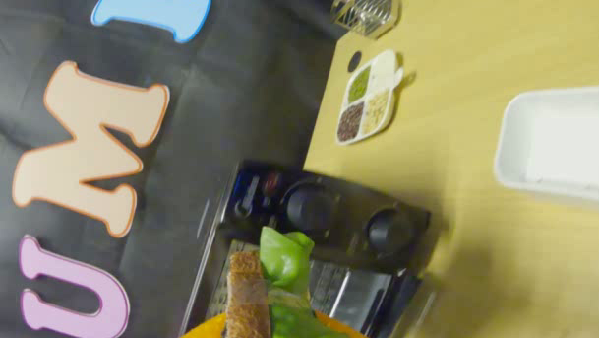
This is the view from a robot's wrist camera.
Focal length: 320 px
In the real scene, the desk at pixel (523, 292) and the point at (69, 181) are separated by 0.734m, point to point.
The point at (25, 82) is at a depth of 0.509m.
Between the point at (190, 217) and the point at (27, 61), the distance is 0.589m.
